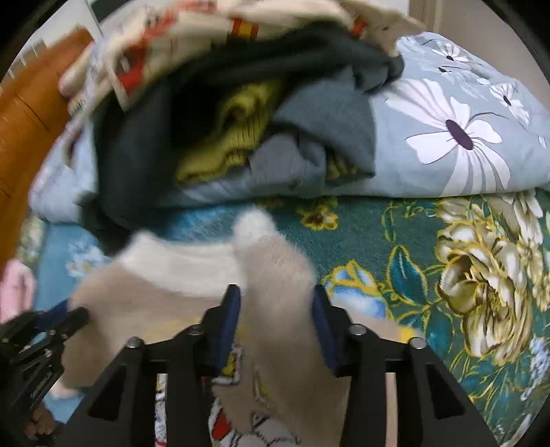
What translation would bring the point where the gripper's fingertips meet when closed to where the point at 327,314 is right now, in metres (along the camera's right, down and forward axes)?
(0.023, -0.001, -0.040)

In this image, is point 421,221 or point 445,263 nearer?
point 445,263

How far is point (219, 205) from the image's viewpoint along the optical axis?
0.235 meters

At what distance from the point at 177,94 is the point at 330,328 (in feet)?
0.633

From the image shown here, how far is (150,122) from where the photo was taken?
13.5 cm

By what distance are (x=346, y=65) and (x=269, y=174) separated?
13.2 centimetres

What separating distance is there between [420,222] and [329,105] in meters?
0.151

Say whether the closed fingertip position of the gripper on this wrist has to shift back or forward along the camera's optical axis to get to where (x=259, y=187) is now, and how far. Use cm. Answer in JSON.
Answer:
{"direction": "forward", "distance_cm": 4.6}

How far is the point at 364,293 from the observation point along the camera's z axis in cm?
17.5

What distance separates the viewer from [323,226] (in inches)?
8.11

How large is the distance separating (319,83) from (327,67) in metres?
0.017

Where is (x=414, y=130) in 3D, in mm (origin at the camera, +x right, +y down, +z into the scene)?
(158, -119, 176)

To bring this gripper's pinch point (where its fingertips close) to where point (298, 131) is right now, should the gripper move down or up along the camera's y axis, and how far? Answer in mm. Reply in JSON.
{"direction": "up", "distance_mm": 123}

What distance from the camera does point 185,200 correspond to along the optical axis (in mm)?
222

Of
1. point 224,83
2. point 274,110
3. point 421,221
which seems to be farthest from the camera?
point 421,221

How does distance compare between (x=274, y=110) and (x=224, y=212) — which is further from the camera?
(x=224, y=212)

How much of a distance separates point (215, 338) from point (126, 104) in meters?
0.186

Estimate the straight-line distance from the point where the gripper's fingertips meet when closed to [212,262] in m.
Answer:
0.080

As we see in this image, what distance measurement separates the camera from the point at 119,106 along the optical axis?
11.9cm

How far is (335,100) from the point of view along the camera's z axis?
0.474 feet

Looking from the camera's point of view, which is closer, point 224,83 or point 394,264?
point 224,83

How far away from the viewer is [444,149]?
0.163m

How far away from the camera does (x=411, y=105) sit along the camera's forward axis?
0.185m

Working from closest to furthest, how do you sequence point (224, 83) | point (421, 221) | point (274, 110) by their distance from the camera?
point (224, 83) → point (274, 110) → point (421, 221)

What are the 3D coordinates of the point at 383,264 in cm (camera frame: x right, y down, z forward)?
(10.4, 2.7, 18.0)

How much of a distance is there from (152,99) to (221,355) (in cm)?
18.5

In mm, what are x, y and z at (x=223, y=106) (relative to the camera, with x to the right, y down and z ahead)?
(-44, -112, 154)
